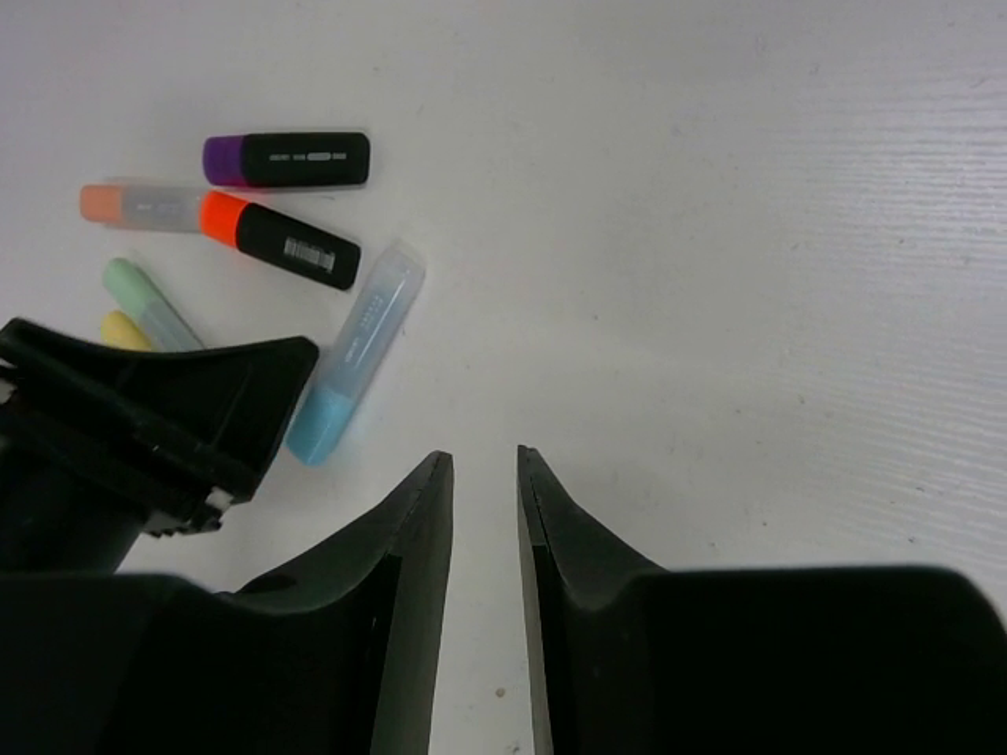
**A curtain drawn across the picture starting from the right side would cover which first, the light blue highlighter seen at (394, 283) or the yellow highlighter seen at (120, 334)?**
the light blue highlighter

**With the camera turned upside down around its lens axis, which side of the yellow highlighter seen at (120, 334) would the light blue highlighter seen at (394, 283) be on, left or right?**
left

